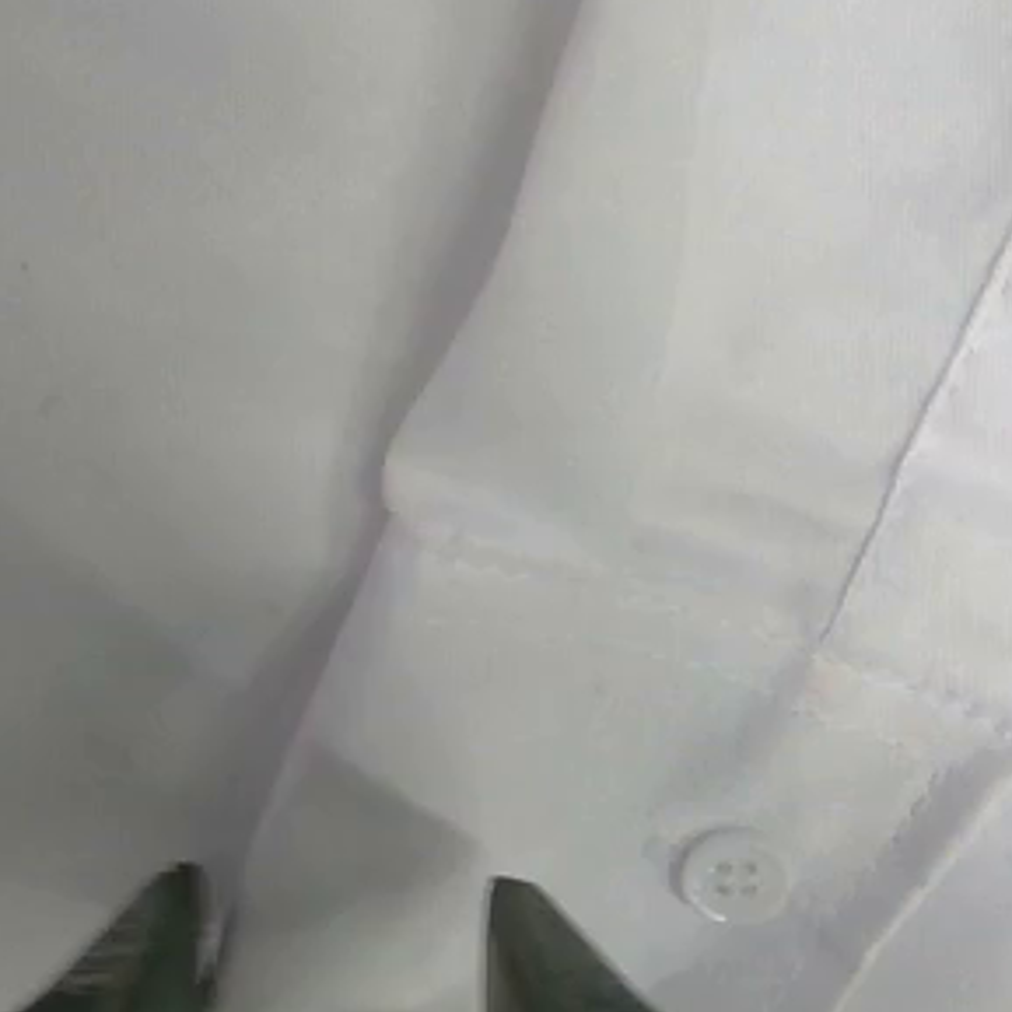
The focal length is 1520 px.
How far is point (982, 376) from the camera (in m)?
0.136
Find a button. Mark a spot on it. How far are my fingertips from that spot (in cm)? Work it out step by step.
Where the fingertips would meet: at (342, 910), depth ≈ 14.9 cm
Button: at (733, 877), depth ≈ 15.7 cm
Ahead = object depth - fingertip depth = 15.7 - 14.9 = 0.8 cm
Right of the fingertips ≈ 4.1 cm
Down from the fingertips ≈ -0.2 cm
Distance = sqrt(ahead^2 + right^2 + down^2) = sqrt(0.8^2 + 4.1^2 + (-0.2)^2) = 4.2 cm
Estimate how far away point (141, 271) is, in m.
0.134
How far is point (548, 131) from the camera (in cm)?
12.7
